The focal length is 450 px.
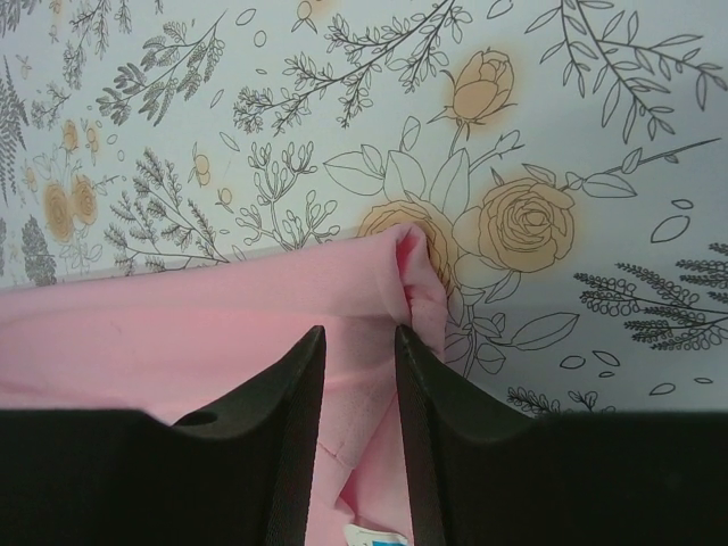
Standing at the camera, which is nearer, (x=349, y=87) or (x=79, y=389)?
(x=349, y=87)

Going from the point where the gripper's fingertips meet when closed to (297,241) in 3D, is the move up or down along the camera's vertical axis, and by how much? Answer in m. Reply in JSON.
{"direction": "up", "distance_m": 0.033}

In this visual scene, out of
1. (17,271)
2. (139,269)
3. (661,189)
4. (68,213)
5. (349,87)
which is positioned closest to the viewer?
(661,189)

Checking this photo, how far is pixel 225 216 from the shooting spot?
0.195m

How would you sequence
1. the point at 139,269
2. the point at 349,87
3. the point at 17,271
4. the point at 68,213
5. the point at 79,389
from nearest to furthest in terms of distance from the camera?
the point at 349,87
the point at 139,269
the point at 68,213
the point at 79,389
the point at 17,271

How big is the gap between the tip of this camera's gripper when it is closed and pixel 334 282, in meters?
0.022

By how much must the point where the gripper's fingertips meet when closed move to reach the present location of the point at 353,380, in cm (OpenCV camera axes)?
(-0.3, 1.9, 1.6)

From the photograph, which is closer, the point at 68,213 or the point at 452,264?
the point at 452,264

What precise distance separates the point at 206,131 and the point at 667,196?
0.170 m

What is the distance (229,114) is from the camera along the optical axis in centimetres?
18.2

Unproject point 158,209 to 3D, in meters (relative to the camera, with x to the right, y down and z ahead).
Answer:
(-0.104, -0.034, 0.224)

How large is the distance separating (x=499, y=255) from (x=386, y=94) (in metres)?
0.061

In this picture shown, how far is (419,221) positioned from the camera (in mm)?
142

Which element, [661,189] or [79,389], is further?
[79,389]

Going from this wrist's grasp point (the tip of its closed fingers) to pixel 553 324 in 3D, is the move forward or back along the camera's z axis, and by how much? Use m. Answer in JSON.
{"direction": "back", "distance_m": 0.025}

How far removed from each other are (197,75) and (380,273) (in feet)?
0.401

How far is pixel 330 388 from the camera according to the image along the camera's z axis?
6.75 inches

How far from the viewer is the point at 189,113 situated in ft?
0.644

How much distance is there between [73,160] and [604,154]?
28.5 cm

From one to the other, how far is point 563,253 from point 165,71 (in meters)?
0.186

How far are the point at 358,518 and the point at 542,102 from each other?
0.160 m

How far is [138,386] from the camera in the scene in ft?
0.881

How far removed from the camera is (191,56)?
0.617ft

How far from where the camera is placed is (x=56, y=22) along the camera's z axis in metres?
0.247

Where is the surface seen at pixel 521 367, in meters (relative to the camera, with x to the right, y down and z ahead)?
(0.046, 0.027, 0.132)

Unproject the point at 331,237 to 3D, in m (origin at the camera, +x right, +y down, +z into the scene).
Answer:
(-0.012, -0.015, 0.163)

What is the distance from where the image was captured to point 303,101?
0.159 m
